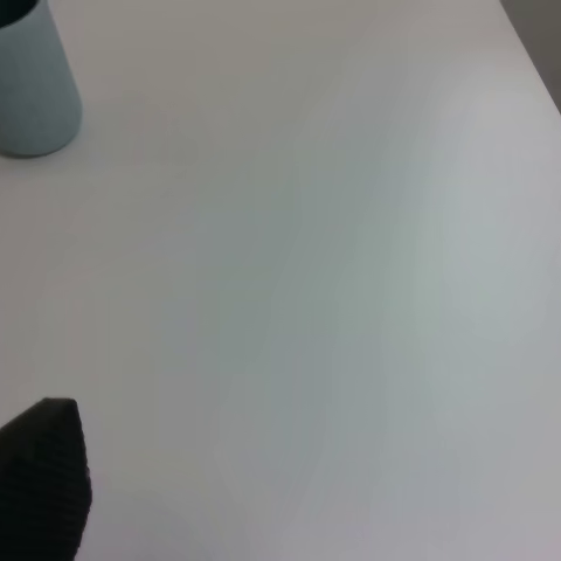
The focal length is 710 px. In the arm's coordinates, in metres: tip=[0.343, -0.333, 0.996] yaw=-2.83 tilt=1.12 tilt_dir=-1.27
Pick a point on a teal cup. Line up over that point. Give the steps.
Teal cup: pixel (21, 76)
Going straight down, the gripper lands: below the image
Gap right in the image ~ -0.179 m
Gap up in the image ~ 0.309 m
Image right, in the arm's axes = (cos(yaw), sin(yaw)) = (cos(-2.83), sin(-2.83)) = (-0.952, -0.307)
Image up, in the arm's axes = (-sin(yaw), cos(yaw)) = (0.307, -0.952)
Move = gap right * image right + gap up * image up = -0.179 * (-0.952, -0.307) + 0.309 * (0.307, -0.952) = (0.265, -0.239) m
New position = tip + move = (0.343, -0.333) + (0.265, -0.239) = (0.608, -0.572) m
Length of the move = sqrt(0.265**2 + (-0.239)**2) = 0.357 m
Lined up before the move (within 0.02 m)? 0.357 >= 0.02, so no
